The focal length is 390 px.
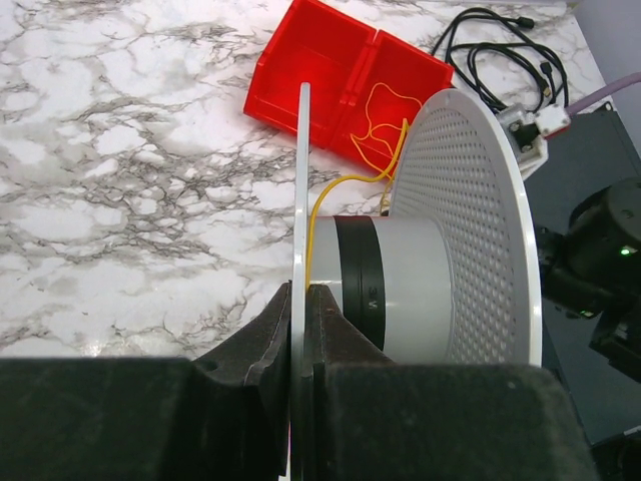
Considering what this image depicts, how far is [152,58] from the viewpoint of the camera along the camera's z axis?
54.2 cm

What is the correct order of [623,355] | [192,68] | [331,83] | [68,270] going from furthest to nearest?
[331,83] → [192,68] → [68,270] → [623,355]

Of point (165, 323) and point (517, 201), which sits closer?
point (517, 201)

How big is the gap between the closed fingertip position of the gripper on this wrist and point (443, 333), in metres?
0.059

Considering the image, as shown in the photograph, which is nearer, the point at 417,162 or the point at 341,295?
the point at 341,295

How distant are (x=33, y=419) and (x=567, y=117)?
328 mm

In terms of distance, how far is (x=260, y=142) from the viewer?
53.8 centimetres

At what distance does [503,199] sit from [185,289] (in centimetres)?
40.6

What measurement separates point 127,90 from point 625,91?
0.851m

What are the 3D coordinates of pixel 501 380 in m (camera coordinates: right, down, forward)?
(0.015, 0.011, 0.033)

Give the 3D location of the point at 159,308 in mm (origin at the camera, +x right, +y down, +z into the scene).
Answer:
(-187, 72, 447)

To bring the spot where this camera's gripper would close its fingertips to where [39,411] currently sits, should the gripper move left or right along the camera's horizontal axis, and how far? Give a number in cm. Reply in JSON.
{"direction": "left", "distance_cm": 1.7}

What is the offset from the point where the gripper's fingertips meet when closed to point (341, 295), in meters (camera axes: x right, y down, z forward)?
(0.014, 0.001, 0.011)

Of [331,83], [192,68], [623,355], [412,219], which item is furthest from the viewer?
[331,83]

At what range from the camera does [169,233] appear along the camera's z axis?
475 mm

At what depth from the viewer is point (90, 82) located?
20.13 inches

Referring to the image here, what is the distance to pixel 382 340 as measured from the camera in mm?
160

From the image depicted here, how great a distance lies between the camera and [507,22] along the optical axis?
2.337ft

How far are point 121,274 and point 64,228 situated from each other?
8.5cm

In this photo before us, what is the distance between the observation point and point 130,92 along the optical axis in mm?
520

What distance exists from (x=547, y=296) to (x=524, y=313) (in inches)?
9.72

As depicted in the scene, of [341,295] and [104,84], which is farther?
[104,84]

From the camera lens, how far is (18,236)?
438 millimetres

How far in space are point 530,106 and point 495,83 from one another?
2.85 inches

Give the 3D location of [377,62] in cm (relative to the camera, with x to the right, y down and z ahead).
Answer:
(7.9, -26.9, 57.4)

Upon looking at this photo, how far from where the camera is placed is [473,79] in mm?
654

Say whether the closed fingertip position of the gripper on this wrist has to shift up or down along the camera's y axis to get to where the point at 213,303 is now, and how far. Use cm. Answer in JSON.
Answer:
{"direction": "down", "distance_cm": 4.9}
